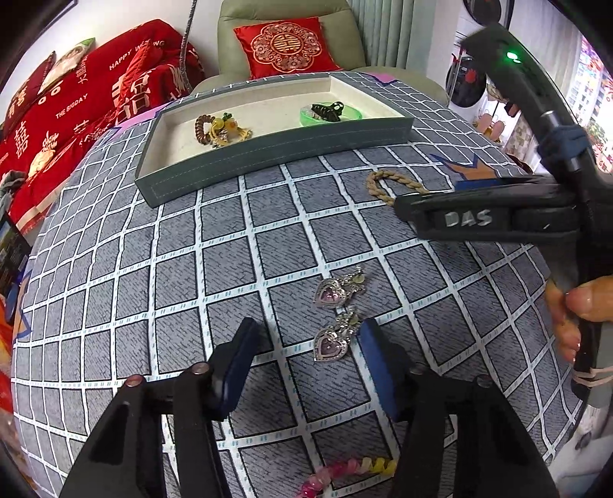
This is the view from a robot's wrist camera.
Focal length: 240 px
the heart pendant at (328, 348) physical width - 0.7 in
Euclidean the heart pendant at (328, 348)–the cream tray at (175, 165) - 6.7 in
the cream tray at (175, 165) vs the heart pendant at (328, 348) nearer - The heart pendant
